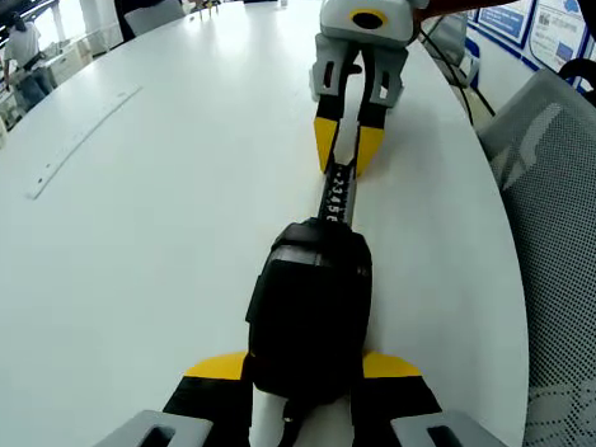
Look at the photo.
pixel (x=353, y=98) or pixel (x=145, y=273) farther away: Pixel (x=353, y=98)
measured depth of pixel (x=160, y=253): 8 inches
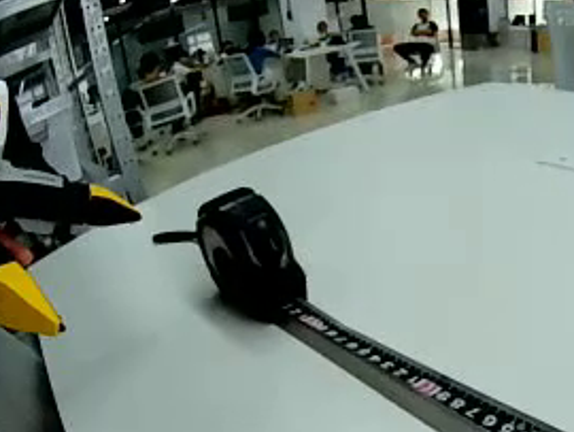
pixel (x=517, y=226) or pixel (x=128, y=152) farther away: Pixel (x=128, y=152)
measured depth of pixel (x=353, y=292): 12 inches
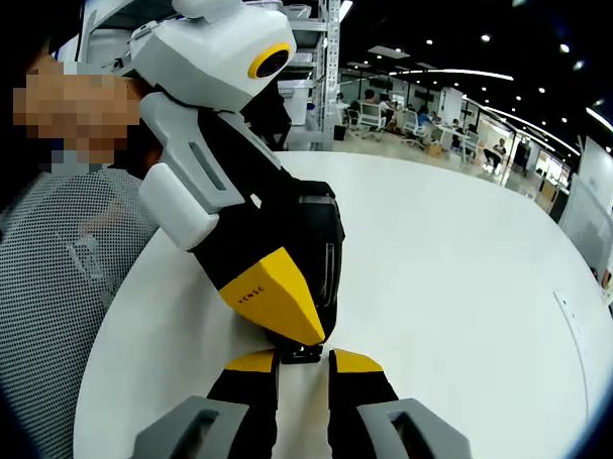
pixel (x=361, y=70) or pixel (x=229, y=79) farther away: Pixel (x=361, y=70)
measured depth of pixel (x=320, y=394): 4 inches
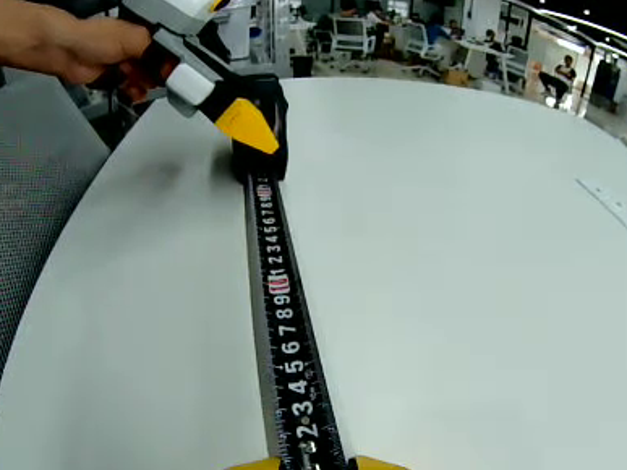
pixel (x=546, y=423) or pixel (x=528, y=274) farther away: Pixel (x=528, y=274)
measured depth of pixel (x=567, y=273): 8 inches
